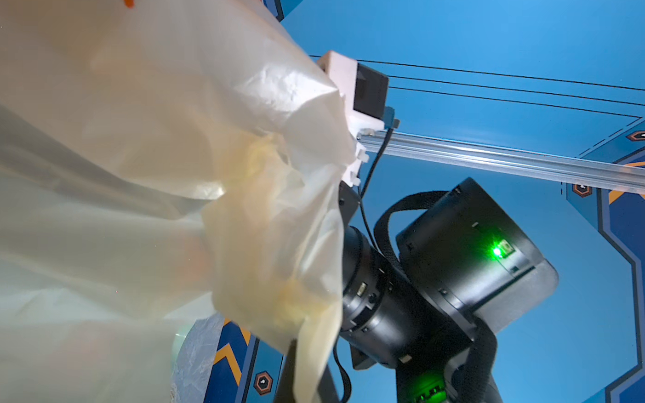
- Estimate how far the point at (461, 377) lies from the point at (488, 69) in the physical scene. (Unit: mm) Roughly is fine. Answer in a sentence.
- The vector from the point at (488, 69) to the point at (461, 377) has a length of 531 millimeters.
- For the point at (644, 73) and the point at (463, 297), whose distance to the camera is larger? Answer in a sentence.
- Of the point at (644, 73) and the point at (463, 297), the one with the larger depth is the point at (644, 73).
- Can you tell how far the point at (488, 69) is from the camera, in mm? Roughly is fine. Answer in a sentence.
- The image puts the point at (488, 69) at a depth of 556 millimeters.
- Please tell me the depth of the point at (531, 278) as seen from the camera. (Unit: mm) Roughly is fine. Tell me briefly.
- The depth of the point at (531, 278) is 172 millimeters.
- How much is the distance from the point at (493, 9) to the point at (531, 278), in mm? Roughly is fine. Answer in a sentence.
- In the real scene, the point at (493, 9) and the point at (531, 278) are separated by 423 millimeters, point to point.
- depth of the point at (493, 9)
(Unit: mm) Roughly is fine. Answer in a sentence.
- The point at (493, 9) has a depth from the camera of 443 millimeters.
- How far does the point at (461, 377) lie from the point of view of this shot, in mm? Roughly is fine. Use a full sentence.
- The distance between the camera and the point at (461, 377) comes out to 186 millimeters.
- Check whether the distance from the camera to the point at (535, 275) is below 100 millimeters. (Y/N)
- N
